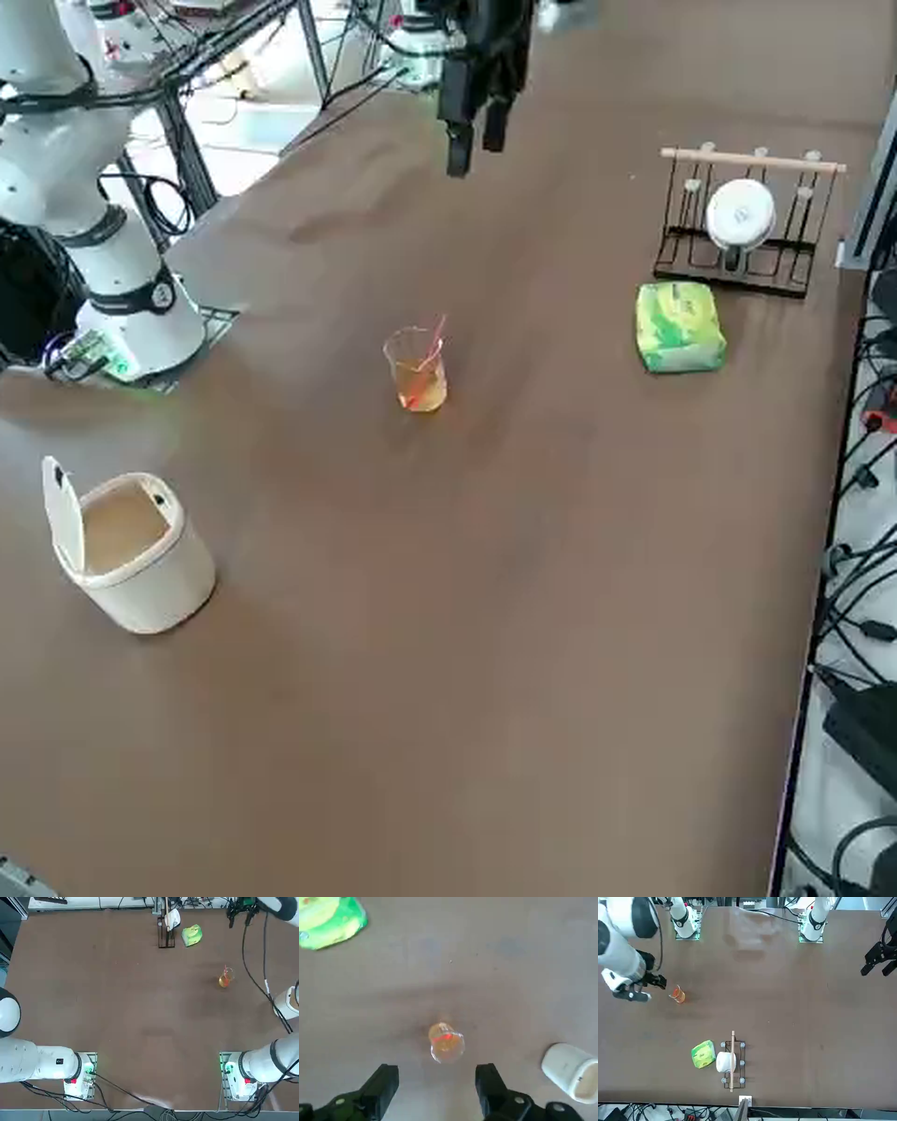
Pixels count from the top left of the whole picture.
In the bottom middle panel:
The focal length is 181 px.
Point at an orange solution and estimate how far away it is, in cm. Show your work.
Location: (446, 1043)
Opposite edges: (443, 1022), (450, 1062)
Size in pixels = sqrt((450 - 443)^2 + (1062 - 1022)^2) = 41 px
True size ≈ 10.6 cm
Distance = focal length * true size / size in pixels = 181 * 10.6 / 41 = 46.8 cm
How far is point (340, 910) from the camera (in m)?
0.340
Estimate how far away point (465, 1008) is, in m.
0.499
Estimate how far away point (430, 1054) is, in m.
0.511
